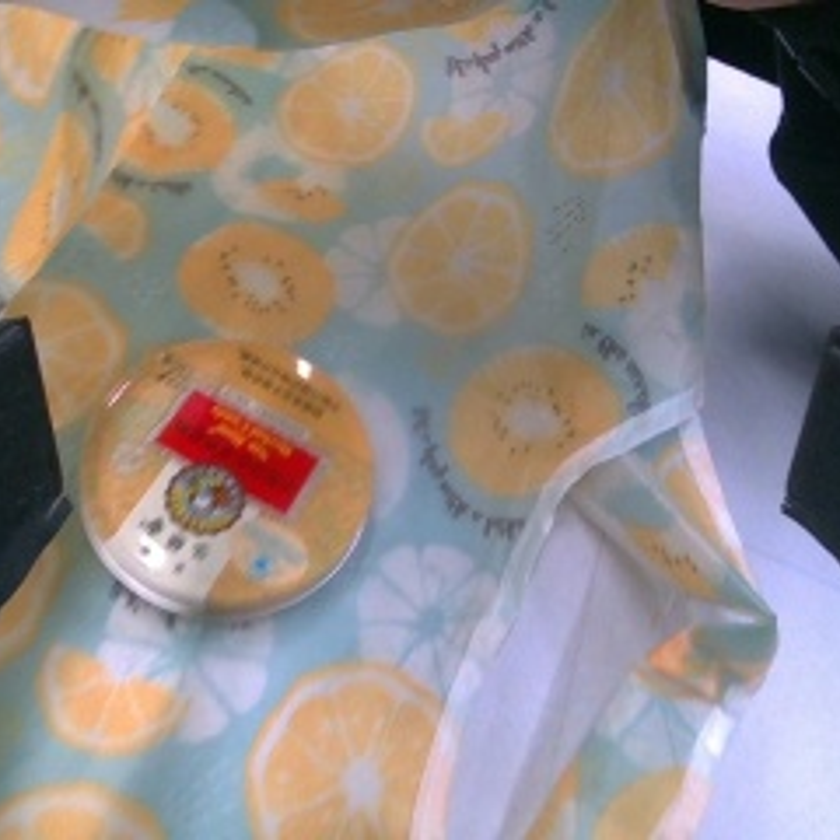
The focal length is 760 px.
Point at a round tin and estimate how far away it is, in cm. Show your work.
Position in the image: (229, 484)
Edges: (82, 477), (372, 477)
Apparent span = 372 - 82 = 290 px
Real span: about 6.9 cm
Distance from the camera = focal length * real span / apparent span = 760 * 6.9 / 290 = 18.1 cm
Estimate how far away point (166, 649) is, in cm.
18.1
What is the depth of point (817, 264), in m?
0.32
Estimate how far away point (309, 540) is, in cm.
17.8
